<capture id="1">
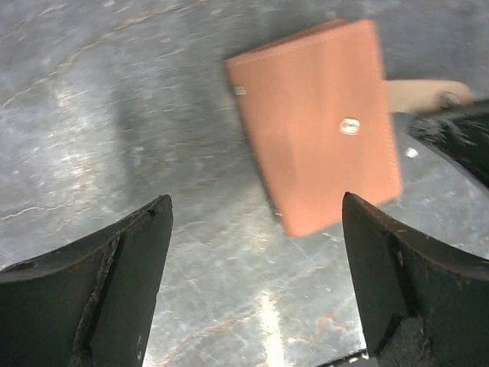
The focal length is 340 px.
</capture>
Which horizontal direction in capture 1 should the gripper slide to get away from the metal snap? left
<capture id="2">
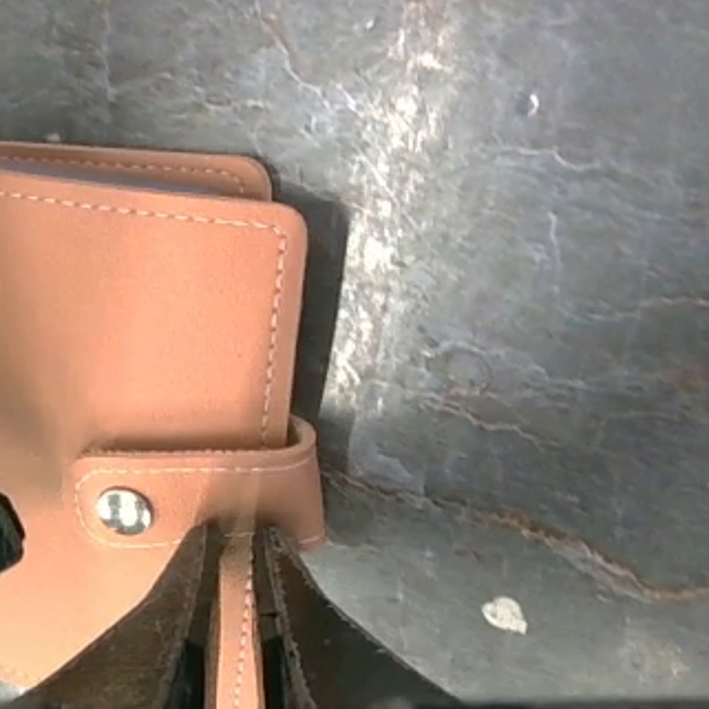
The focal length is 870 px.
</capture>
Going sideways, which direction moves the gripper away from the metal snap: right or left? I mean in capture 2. right
